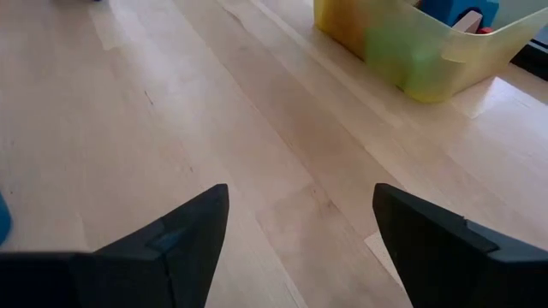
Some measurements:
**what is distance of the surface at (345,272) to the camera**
15.2 centimetres

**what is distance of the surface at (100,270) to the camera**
4.3 centimetres

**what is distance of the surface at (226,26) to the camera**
30.9 centimetres

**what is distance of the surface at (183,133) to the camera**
21.5 centimetres

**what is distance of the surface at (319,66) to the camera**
26.5 centimetres

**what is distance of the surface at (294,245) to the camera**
16.1 centimetres

